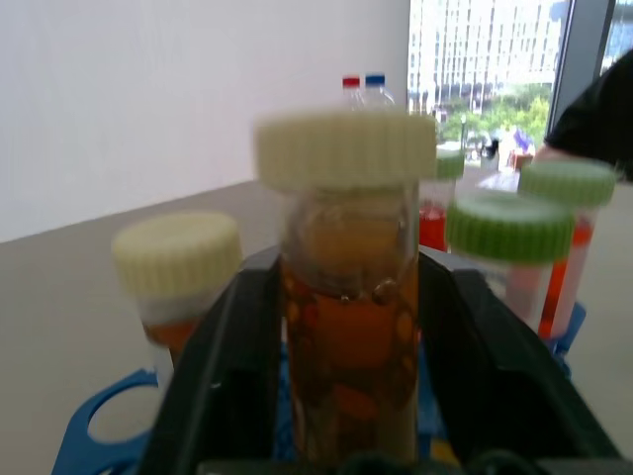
Depth check: which is nearer the camera, pixel <355, 172> or pixel <606, 185>?
pixel <355, 172>
Estimate the true distance between the cream-capped tube at <346, 297> and pixel <166, 395>.
3.7 centimeters
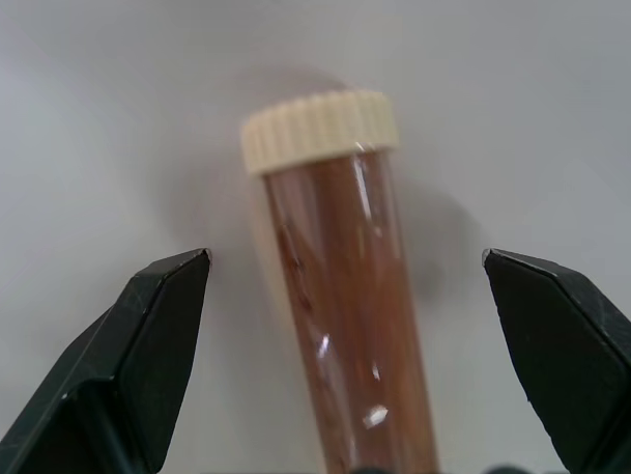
Depth check: which is nearer the camera, the cream cap at <318, 131> or pixel <195, 208>?
the cream cap at <318, 131>
Estimate the true distance between the loose tube at <342, 305> and the cream cap at <318, 131>.
3.7 centimeters
